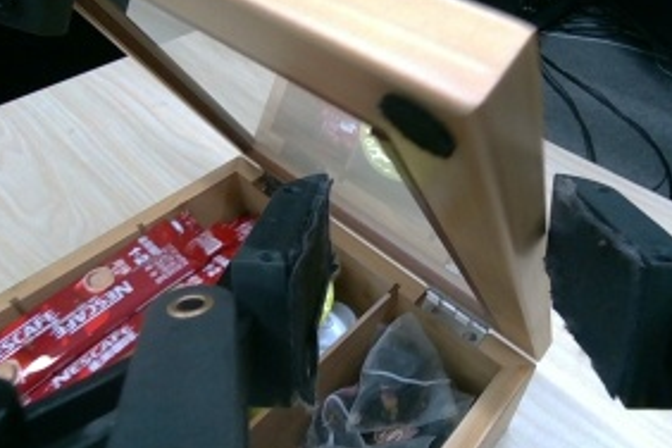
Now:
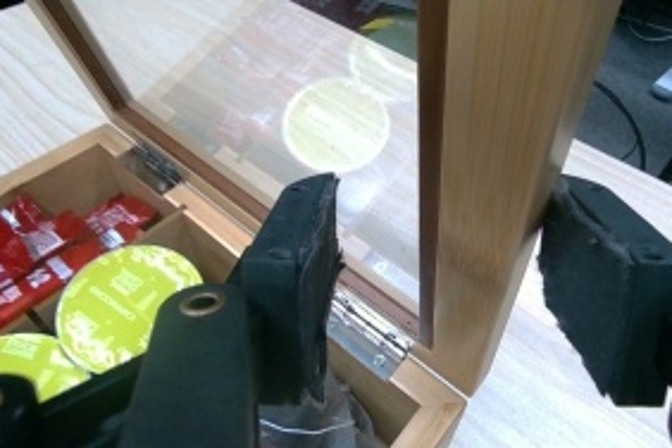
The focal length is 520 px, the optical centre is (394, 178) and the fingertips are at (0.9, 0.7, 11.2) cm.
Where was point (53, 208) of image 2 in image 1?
[204, 221]
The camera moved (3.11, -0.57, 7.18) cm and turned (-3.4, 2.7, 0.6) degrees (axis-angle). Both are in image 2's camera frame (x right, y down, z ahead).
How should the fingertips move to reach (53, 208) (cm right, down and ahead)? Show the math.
Match in image 1: (204, 221)
Lens distortion: small
Without the rotation = (204, 221) rotated by (3.4, -2.7, -0.6) degrees = (177, 193)
Disparity in x = 177 - 53 = 124 px
Pixels from centre = 177 - 394 = -217 px
Depth = (focal length * move right - pixels from centre * move ahead) / disparity = (520 * 3.11 - (-217) * 7.18) / 124 = (1617.2 - (-1558.06)) / 124 = 3175.26 / 124 = 25.6 cm
Right of the camera ≈ -17.0 cm
Down from the camera ≈ 1.5 cm
From the fingertips = (right, down, depth) - fingertips = (-17.0, 1.5, 25.6) - (0.9, 0.7, 11.2) = (-17.9, 0.8, 14.4) cm
Between the fingers? no
